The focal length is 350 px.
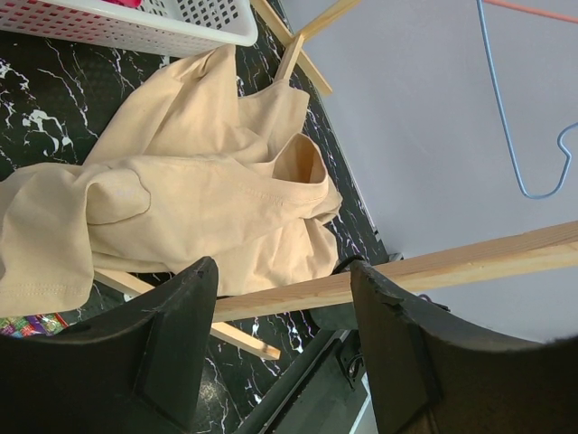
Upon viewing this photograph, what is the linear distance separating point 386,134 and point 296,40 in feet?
0.976

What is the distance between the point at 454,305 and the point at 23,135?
909 mm

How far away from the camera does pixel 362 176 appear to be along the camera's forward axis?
89.3 cm

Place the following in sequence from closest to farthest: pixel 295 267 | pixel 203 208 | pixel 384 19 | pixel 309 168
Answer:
pixel 203 208, pixel 295 267, pixel 309 168, pixel 384 19

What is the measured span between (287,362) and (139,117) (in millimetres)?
371

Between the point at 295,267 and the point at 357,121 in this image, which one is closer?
the point at 295,267

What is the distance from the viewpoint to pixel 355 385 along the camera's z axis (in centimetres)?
58.9

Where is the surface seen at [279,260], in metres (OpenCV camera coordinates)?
(-0.014, 0.053, 0.460)

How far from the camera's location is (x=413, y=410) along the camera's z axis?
83 mm

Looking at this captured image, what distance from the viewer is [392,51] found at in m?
0.769

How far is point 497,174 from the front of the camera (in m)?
0.736

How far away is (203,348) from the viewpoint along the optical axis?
0.125 meters

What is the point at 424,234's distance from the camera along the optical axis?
862 millimetres

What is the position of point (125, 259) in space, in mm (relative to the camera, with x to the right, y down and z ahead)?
(-148, 36, 315)

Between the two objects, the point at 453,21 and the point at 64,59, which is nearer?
the point at 64,59

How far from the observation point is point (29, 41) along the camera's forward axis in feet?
1.122

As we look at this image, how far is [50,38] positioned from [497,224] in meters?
0.835

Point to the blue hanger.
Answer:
(498, 100)
